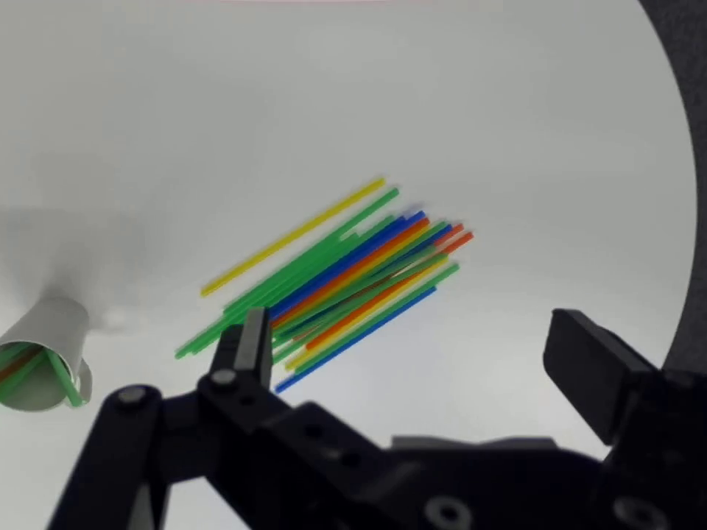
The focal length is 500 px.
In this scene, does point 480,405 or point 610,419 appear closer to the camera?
point 610,419

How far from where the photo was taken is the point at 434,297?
0.645 meters

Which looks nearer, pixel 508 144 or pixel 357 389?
pixel 508 144

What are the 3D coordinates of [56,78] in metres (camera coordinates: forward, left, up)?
(0.452, 0.280, 0.177)

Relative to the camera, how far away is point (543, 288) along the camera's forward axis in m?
0.670

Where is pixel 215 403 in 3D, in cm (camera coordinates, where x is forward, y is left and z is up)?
(10.4, 2.9, -2.9)

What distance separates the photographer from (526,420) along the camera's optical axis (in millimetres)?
773

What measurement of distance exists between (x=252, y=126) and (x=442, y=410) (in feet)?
1.555

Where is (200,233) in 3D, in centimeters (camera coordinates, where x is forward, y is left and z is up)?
(54.8, 17.0, 3.5)

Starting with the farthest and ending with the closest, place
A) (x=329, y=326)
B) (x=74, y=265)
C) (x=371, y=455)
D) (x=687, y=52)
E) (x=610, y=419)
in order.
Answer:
(x=687, y=52)
(x=329, y=326)
(x=74, y=265)
(x=610, y=419)
(x=371, y=455)

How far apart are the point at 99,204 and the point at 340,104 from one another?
273mm

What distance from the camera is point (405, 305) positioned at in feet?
2.107

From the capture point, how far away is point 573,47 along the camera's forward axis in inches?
21.34

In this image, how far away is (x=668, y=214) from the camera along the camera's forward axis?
0.655 m

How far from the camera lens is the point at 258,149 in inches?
20.52

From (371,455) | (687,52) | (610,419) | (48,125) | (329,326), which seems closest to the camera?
(371,455)

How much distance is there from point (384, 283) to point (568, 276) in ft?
0.788

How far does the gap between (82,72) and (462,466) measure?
0.509m

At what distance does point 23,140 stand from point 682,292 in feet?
2.674

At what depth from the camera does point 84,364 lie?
546 millimetres

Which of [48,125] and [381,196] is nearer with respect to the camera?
[48,125]

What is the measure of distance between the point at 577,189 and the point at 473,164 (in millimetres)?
136

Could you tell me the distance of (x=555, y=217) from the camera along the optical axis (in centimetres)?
62.6
